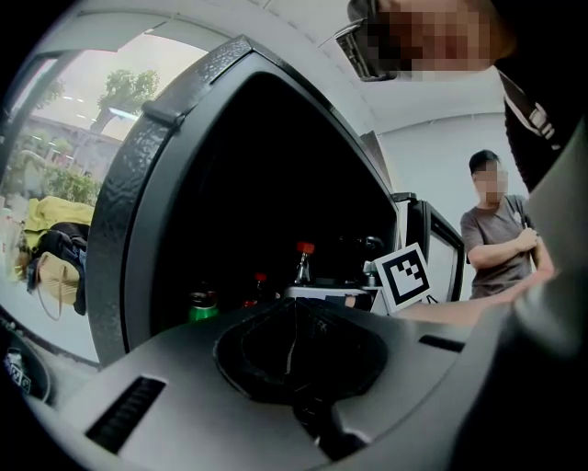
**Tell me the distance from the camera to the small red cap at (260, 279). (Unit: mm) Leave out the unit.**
288

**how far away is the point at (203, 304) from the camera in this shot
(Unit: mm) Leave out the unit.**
173

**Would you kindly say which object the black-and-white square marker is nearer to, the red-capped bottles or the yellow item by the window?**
The red-capped bottles

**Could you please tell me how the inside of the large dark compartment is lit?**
Very dark, mostly in shadow

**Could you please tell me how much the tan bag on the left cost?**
I can't tell its price from a photo.

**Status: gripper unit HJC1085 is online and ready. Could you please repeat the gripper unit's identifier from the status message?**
HJC1085

